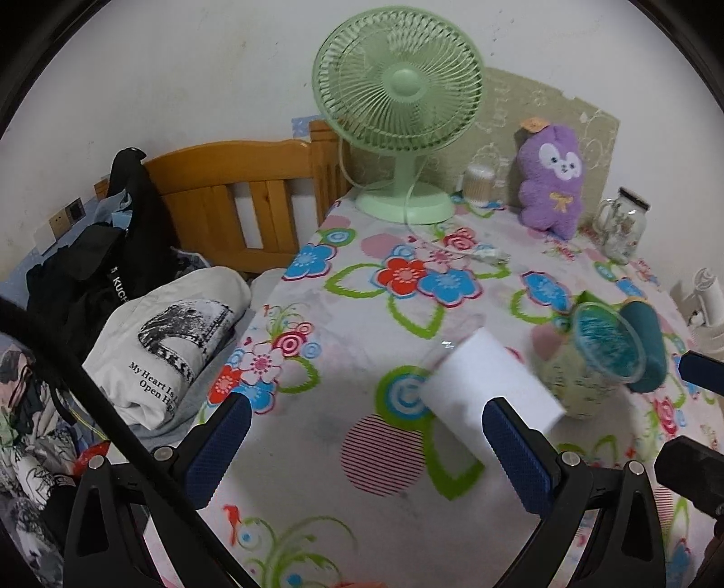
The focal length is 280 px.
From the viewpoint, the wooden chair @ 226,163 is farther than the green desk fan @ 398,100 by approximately 26.2 cm.
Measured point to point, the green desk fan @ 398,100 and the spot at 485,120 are 26.8 cm apart.
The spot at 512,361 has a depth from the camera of 15.3 cm.
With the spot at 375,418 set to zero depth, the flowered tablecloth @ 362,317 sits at 7.3 cm.
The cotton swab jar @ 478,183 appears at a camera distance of 44.8 cm.
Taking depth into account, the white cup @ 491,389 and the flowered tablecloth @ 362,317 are 15.1 cm apart.
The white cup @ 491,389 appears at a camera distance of 14.2 cm.
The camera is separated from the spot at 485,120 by 39.3 cm.
